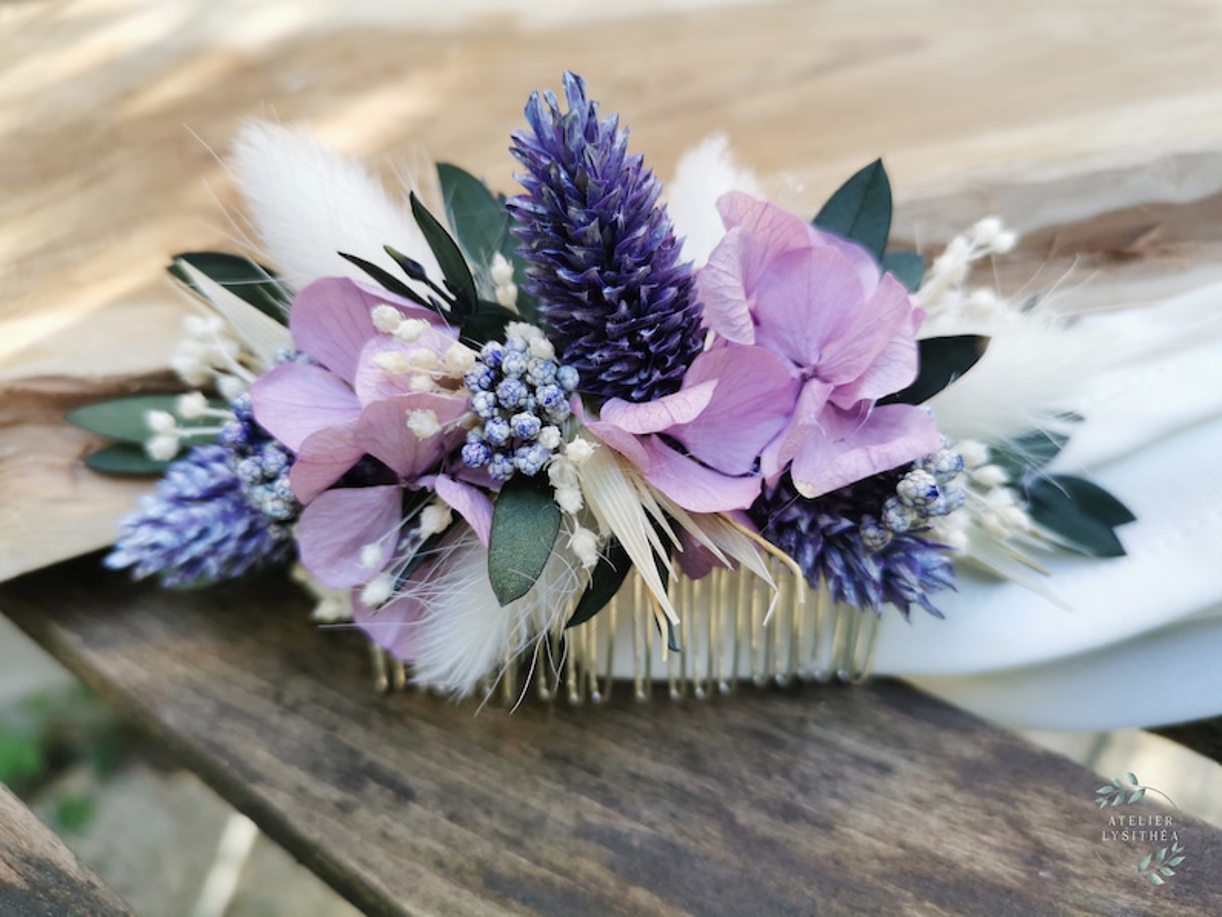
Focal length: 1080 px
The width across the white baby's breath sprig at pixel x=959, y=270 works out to 12 mm.
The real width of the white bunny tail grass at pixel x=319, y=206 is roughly 19 mm.
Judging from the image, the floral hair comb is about 140 mm long.
